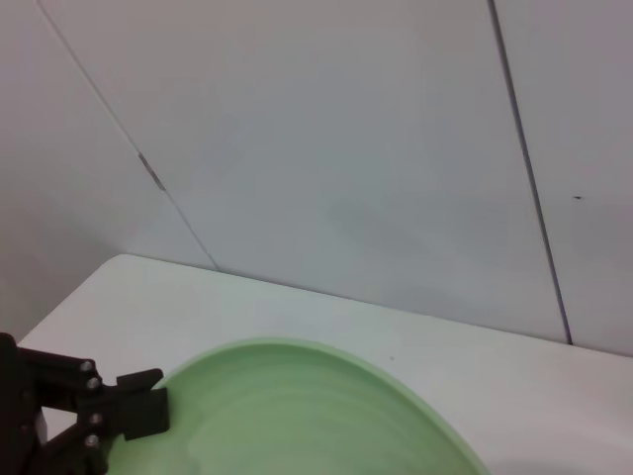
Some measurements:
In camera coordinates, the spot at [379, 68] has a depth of 0.35 metres.
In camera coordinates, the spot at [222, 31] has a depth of 0.41 metres.
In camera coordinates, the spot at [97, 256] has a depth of 0.88 metres.
